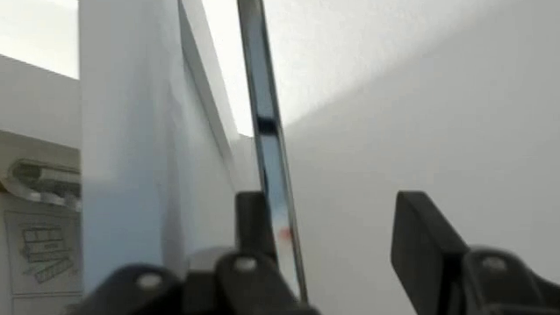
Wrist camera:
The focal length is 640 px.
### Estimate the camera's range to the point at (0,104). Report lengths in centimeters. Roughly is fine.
40

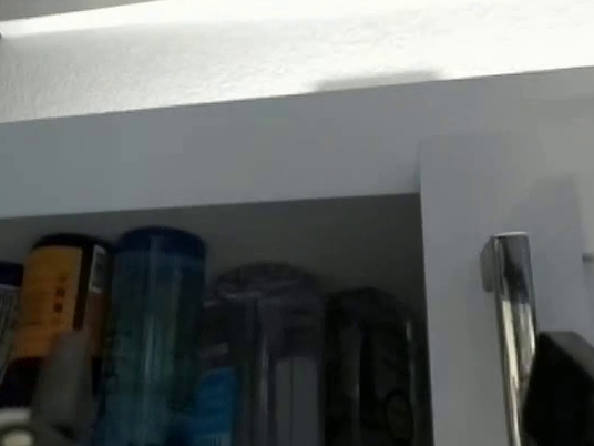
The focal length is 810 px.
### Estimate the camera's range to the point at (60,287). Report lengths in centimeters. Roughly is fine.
38

